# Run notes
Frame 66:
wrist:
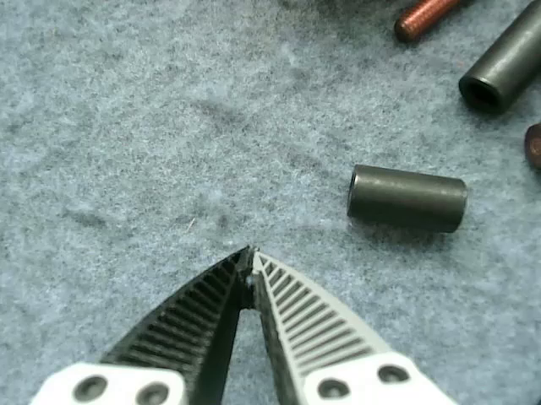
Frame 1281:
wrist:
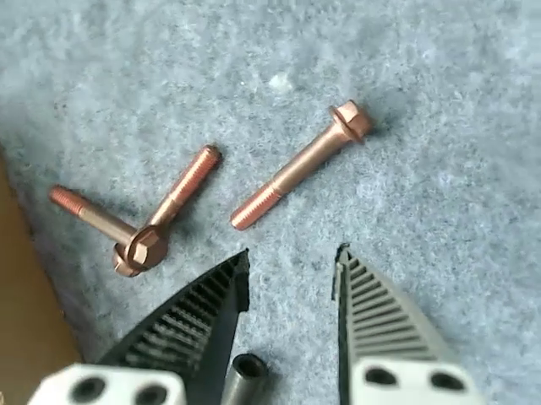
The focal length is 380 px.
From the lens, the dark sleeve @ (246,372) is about 19 cm away.
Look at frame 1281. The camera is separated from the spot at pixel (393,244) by 16 cm.
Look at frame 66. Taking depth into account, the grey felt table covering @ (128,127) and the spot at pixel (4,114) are 6 cm apart.
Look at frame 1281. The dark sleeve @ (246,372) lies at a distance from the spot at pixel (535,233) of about 14 cm.
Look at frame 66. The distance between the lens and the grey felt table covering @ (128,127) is 15 cm.
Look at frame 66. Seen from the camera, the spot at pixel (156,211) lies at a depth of 15 cm.
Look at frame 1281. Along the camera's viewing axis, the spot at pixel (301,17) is 16 cm out.
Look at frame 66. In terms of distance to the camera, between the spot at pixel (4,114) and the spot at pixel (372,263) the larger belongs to the spot at pixel (4,114).
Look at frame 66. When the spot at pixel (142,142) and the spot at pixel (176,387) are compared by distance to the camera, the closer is the spot at pixel (176,387).
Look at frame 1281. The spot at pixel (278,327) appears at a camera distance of 18 cm.
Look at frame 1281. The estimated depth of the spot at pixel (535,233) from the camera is 15 cm.
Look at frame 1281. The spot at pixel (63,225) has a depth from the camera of 21 cm.
